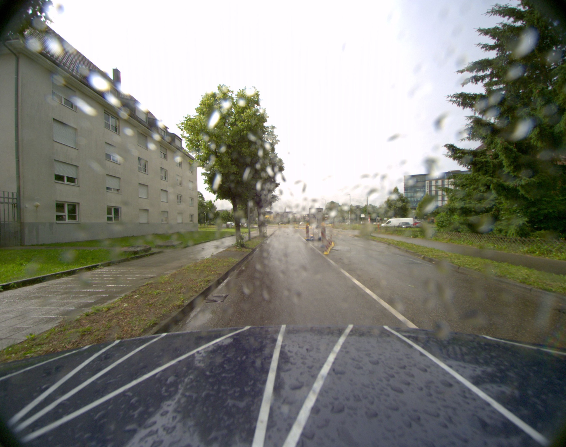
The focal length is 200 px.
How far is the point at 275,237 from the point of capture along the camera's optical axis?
75.3ft

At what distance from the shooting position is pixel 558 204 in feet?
32.4

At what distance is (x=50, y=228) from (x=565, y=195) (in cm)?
2949

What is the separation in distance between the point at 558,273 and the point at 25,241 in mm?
23856

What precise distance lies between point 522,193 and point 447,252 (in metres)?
4.51

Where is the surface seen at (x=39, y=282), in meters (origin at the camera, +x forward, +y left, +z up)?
(5.02, 6.17, -1.44)

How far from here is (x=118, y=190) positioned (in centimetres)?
1818

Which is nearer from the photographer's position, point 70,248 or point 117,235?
point 70,248

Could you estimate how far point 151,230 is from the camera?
2250cm

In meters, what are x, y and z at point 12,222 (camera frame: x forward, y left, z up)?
(11.54, 15.80, 0.21)

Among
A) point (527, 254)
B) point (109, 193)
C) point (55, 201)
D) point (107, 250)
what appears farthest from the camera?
point (109, 193)

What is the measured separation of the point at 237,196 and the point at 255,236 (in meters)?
13.8

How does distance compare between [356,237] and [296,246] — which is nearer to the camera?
[296,246]

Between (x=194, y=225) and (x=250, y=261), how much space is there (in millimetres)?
27726

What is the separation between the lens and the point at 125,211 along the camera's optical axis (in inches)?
741

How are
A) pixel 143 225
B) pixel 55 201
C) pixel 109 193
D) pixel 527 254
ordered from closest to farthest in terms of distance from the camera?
pixel 527 254, pixel 55 201, pixel 109 193, pixel 143 225

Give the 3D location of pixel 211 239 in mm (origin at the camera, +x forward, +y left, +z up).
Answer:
(17050, 6200, -1184)

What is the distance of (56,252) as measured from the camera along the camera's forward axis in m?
9.45

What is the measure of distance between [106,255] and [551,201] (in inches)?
869

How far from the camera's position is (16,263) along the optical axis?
7.31 meters

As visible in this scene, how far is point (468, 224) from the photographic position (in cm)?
1195

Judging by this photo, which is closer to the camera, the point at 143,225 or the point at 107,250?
the point at 107,250

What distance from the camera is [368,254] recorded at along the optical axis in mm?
10039
